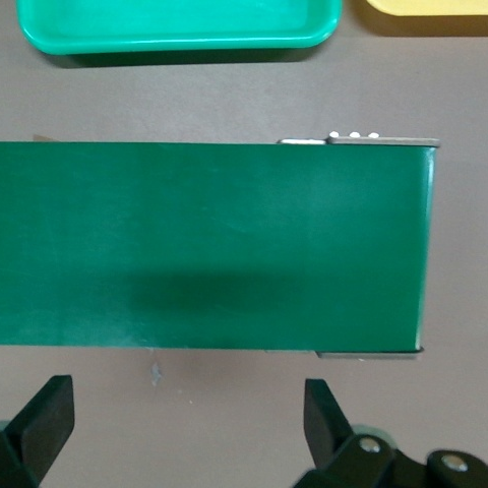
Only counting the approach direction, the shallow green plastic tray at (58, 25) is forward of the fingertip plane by 19.1 centimeters.
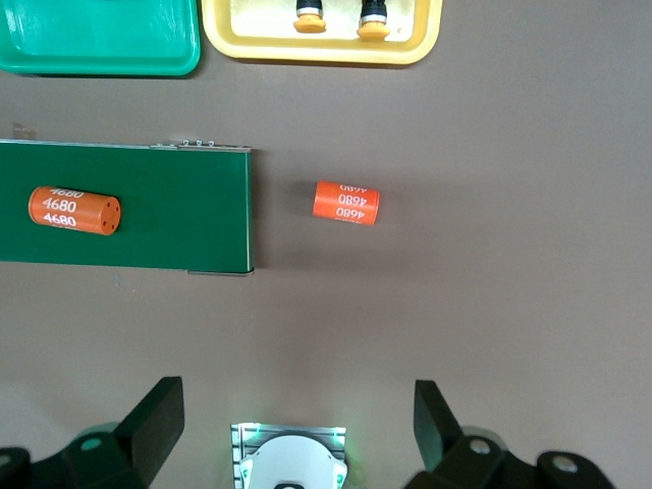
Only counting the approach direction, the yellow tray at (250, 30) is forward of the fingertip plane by 33.7 centimeters.
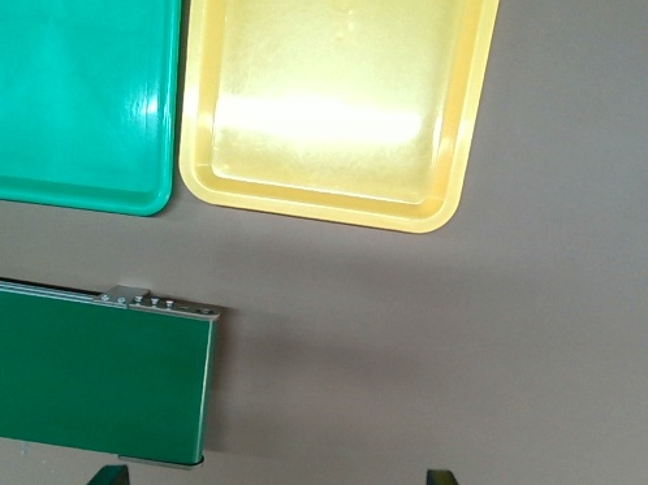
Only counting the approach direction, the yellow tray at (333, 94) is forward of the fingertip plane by 34.1 centimeters.
